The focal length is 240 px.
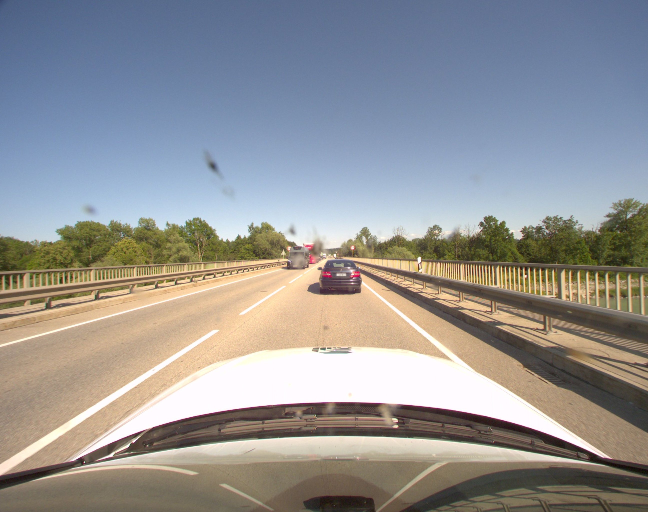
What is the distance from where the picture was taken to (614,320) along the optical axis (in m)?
2.83

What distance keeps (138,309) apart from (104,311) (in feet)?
2.52

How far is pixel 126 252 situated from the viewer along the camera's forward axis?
7456cm

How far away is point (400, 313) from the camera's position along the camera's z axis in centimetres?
626

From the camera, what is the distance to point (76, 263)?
7691 centimetres

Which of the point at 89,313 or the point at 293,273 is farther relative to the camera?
the point at 293,273

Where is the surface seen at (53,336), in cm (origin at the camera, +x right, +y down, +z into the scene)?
(-535, 158, 472)

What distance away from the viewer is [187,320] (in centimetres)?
581

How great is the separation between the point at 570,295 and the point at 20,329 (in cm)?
1144

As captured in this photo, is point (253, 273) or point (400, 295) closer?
point (400, 295)

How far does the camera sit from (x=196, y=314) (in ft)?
21.1

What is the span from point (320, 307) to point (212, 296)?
4704 mm

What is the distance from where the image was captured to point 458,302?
6561 mm

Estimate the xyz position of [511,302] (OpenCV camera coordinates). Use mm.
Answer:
(3298, 850, 4372)

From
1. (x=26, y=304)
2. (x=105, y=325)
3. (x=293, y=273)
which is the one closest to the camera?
(x=105, y=325)

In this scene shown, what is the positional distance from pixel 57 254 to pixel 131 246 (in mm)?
19195

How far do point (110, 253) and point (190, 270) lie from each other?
276 ft

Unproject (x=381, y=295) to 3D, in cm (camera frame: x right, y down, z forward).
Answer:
(197, 151, 898)

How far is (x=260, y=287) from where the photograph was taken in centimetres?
1211

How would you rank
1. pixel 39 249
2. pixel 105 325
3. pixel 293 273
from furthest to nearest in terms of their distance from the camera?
pixel 39 249 → pixel 293 273 → pixel 105 325

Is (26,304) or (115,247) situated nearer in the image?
(26,304)

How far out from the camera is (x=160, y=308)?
23.9ft

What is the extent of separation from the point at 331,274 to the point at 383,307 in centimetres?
242
